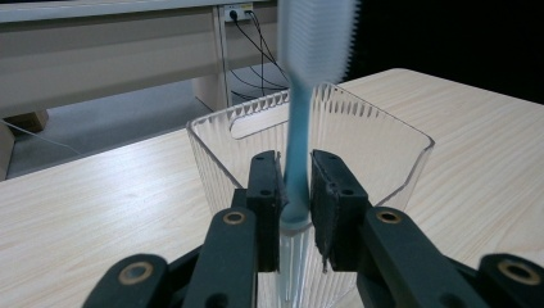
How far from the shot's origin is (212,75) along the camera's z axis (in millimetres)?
1660

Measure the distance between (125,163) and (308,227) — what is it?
314 millimetres

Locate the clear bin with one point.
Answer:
(359, 135)

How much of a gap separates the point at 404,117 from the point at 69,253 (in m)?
0.42

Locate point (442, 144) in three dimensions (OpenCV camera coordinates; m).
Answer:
(0.210, -0.012, 0.342)

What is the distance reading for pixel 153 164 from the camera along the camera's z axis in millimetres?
332

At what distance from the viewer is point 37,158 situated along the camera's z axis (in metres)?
1.69

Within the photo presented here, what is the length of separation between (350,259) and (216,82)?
1.81 metres

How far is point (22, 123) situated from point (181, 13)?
1.41m

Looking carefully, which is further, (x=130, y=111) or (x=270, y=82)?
(x=130, y=111)

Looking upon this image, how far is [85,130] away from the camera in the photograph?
1958 millimetres

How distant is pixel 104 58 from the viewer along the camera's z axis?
1372 mm

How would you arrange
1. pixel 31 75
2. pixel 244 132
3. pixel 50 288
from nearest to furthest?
pixel 244 132 → pixel 50 288 → pixel 31 75

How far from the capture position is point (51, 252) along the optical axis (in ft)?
0.76

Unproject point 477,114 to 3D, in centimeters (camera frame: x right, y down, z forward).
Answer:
(29.9, -5.7, 40.2)

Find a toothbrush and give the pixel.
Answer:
(299, 121)

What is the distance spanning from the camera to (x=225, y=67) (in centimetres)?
164.0

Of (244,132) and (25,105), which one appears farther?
(25,105)

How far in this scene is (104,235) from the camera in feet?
0.81
